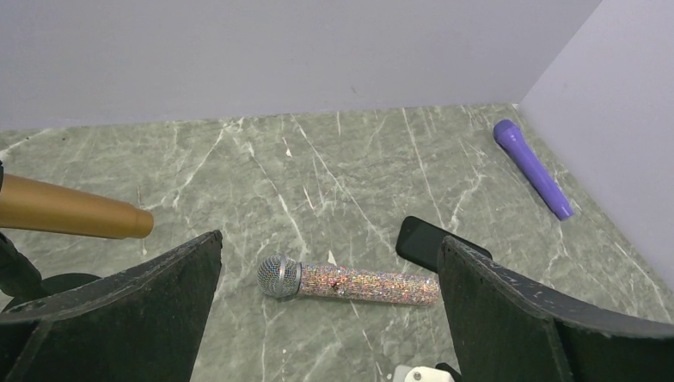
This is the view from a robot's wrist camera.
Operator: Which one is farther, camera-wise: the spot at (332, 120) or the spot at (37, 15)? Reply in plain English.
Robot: The spot at (332, 120) is deeper.
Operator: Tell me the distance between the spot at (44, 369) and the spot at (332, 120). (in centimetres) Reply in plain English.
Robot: That's roughly 63.8 centimeters.
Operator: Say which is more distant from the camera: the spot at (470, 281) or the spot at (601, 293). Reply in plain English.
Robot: The spot at (601, 293) lies farther out.
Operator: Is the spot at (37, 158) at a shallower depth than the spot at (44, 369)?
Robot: No.
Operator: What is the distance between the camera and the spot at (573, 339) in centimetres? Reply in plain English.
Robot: Looks like 6.0 centimeters.
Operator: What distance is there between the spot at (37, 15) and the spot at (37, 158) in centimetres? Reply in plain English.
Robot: Best guess: 17.4 centimeters.
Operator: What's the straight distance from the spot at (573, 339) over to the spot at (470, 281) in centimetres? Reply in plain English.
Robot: I get 4.9 centimeters.
